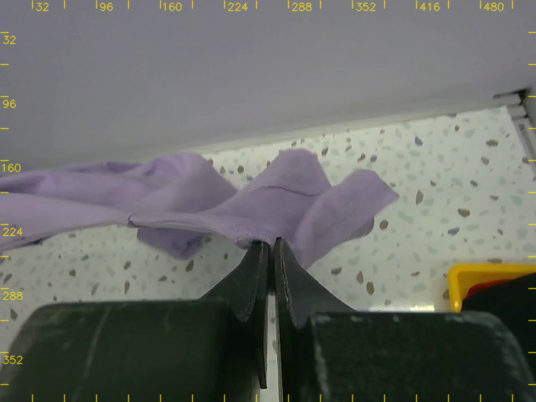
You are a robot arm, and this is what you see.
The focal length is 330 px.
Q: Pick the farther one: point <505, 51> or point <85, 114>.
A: point <85, 114>
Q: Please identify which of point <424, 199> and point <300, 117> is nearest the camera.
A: point <424, 199>
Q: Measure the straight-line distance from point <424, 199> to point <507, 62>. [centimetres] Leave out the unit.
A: 27.4
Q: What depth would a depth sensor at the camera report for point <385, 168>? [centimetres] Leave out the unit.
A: 61.4
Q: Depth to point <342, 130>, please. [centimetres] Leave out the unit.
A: 67.1
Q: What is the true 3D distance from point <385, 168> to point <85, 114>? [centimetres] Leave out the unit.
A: 59.6
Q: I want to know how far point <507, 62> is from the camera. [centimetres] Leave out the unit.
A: 56.0
